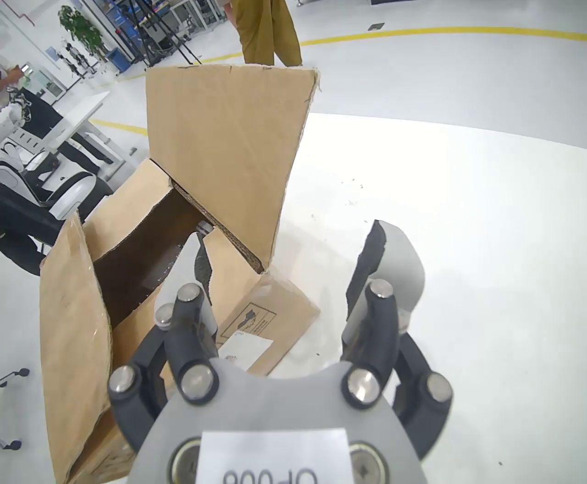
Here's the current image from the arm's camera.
Which is further into the scene, point (444, 63) or point (341, 311)?
Answer: That's point (444, 63).
Kindly provide the distance between point (341, 311) and the table at (459, 183).
Answer: About 236 mm, straight-line.
Judge whether the table at (459, 183) lies more than 600 mm away from the camera. Yes or no?
Answer: No
